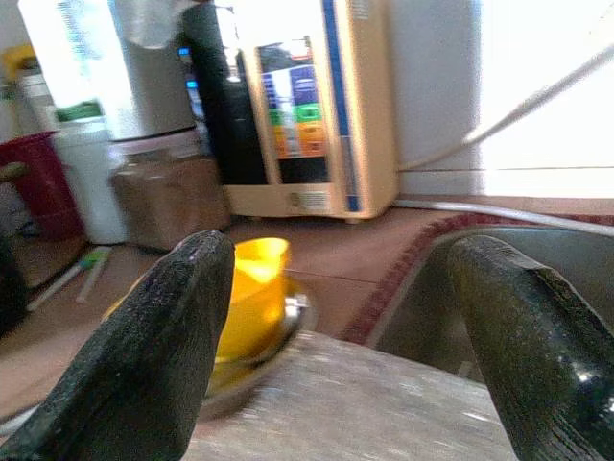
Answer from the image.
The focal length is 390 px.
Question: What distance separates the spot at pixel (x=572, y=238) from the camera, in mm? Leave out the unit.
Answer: 406

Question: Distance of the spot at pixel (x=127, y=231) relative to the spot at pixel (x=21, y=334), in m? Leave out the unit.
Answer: 0.177

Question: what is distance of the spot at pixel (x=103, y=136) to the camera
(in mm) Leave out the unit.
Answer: 504

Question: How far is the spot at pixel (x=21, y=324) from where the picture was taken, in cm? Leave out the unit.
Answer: 37.5

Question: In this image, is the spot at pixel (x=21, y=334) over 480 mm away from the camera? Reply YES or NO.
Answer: NO.

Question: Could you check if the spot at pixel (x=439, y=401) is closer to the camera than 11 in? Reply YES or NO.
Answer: YES.

